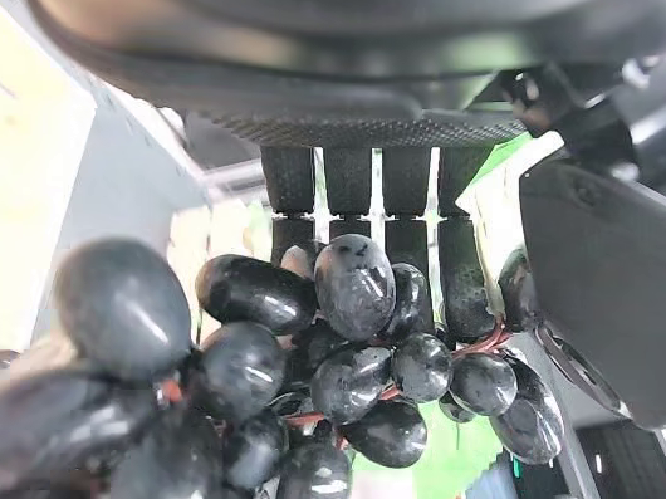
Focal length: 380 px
depth to point (274, 150) ... 111 millimetres
estimated depth of point (292, 376) ... 87 millimetres
deeper object, point (300, 164) vs point (339, 371) ... point (300, 164)
more distant of point (532, 283) / point (0, 308) ... point (0, 308)
camera depth of point (35, 485) ... 64 millimetres
3D distance between point (300, 164) and point (532, 283) ... 72 millimetres
